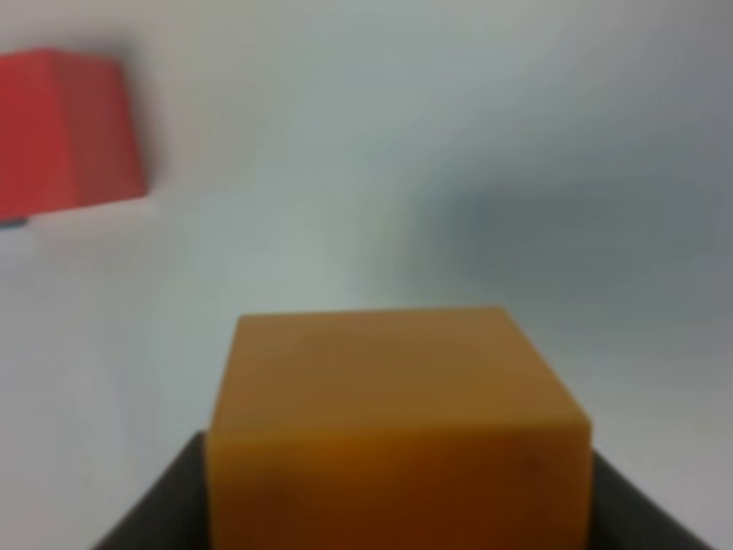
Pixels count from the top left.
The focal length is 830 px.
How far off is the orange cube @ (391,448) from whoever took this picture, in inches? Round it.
4
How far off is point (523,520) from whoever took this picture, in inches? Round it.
4
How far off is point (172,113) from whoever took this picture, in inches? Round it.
9
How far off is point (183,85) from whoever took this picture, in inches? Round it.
9
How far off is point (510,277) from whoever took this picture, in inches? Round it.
9
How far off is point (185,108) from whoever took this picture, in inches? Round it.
9
